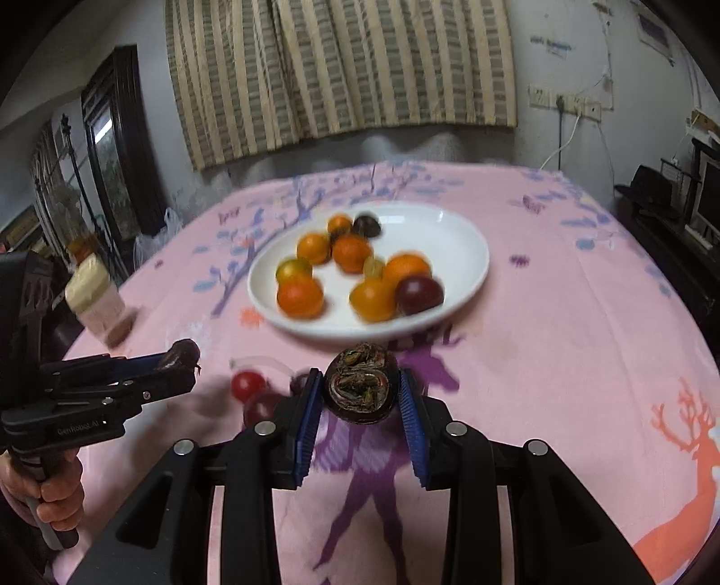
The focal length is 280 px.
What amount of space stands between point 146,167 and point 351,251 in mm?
1569

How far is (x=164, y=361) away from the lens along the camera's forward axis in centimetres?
15.2

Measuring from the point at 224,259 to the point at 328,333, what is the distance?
0.970 feet

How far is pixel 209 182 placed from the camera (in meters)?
1.192

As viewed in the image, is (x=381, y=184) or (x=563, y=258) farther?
(x=381, y=184)

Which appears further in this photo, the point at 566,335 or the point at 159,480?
the point at 566,335

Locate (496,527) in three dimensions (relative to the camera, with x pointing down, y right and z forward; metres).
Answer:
(0.047, 0.029, 0.040)

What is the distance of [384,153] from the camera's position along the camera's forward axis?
96.8 cm

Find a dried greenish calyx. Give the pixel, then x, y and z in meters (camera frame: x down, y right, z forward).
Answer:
[361, 383], at (0.031, 0.000, 0.110)

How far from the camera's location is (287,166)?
1.075m

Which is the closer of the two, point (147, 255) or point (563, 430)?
point (563, 430)

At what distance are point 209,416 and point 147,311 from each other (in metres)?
0.253

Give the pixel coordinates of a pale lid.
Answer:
[93,295]

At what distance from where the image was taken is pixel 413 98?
2.454 feet

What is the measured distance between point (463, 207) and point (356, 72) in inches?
31.49

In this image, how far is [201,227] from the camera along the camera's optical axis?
539 millimetres

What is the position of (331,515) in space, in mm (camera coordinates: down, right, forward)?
(123, -18, 129)

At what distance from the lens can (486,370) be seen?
0.185 metres

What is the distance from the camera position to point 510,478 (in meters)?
0.061
